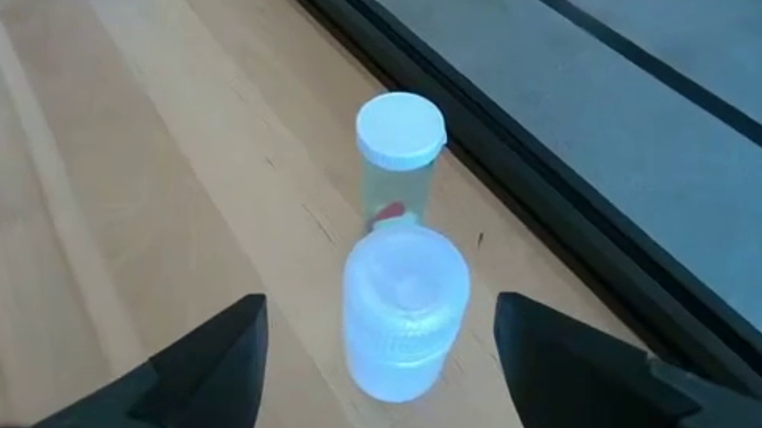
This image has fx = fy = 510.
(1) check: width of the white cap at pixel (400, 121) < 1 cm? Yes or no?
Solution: No
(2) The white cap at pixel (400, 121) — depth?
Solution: Roughly 6.0 in
